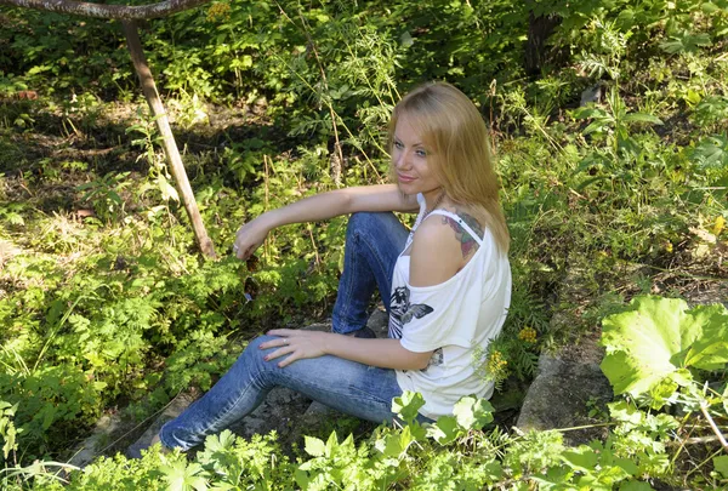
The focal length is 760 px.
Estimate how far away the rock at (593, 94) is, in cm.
450.8
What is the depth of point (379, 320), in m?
3.359
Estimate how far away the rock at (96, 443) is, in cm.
306.8
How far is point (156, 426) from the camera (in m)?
3.127
